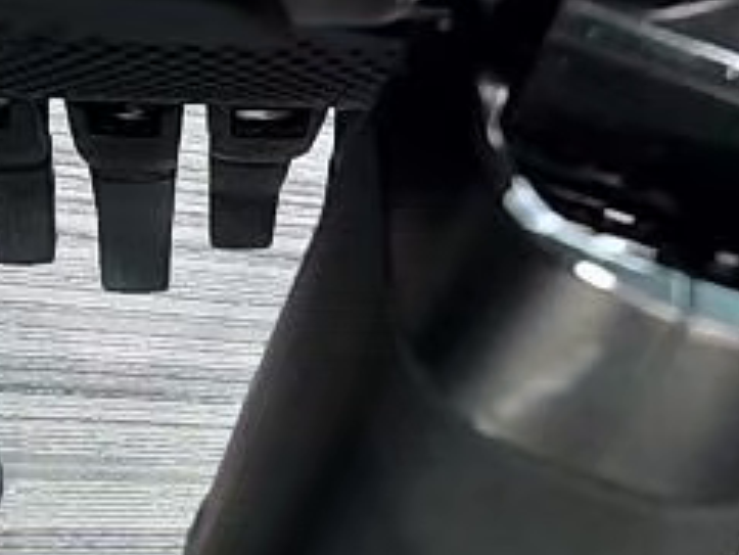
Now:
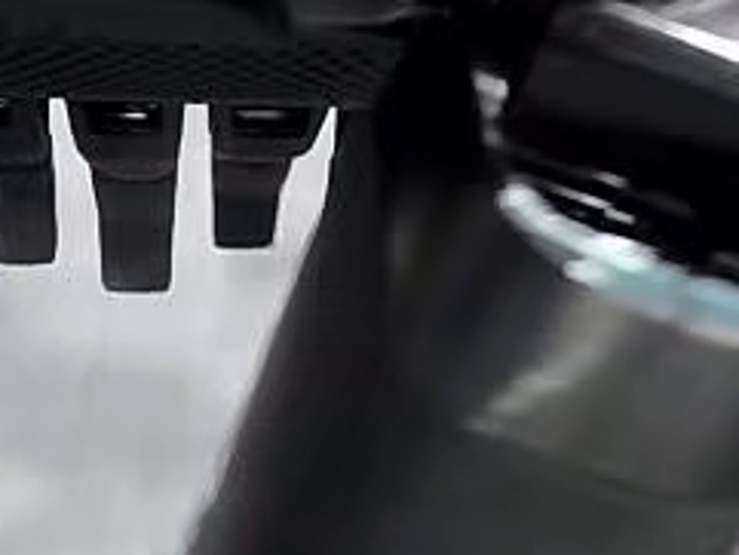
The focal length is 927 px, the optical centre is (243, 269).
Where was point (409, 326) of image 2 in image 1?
on the gripper
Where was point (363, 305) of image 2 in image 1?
on the gripper
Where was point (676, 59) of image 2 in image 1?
on the gripper
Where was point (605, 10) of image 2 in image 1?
on the gripper
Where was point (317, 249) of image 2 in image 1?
on the gripper
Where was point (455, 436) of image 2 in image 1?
on the gripper
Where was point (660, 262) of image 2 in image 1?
on the gripper
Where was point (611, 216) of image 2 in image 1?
on the gripper
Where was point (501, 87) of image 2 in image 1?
on the gripper
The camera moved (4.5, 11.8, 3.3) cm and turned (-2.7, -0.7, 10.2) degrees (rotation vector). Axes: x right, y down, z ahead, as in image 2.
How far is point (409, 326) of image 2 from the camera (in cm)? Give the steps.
In image 1: it moves with the camera, so can't triangulate
Estimated depth ≈ 7.3 cm
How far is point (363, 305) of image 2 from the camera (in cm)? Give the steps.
In image 1: it moves with the camera, so can't triangulate
Estimated depth ≈ 7.7 cm
